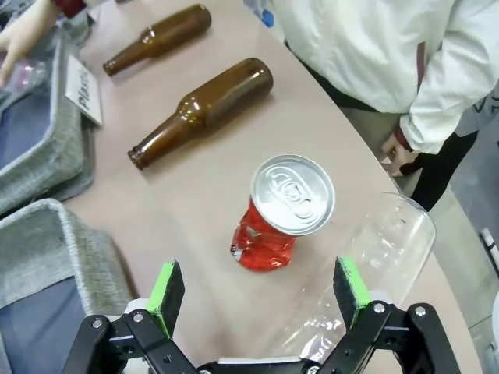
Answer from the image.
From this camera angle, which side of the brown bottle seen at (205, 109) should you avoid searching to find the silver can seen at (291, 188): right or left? Left.
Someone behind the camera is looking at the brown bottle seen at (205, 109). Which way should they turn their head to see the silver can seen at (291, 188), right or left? Right.
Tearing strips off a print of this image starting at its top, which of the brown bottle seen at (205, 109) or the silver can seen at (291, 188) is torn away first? The brown bottle.
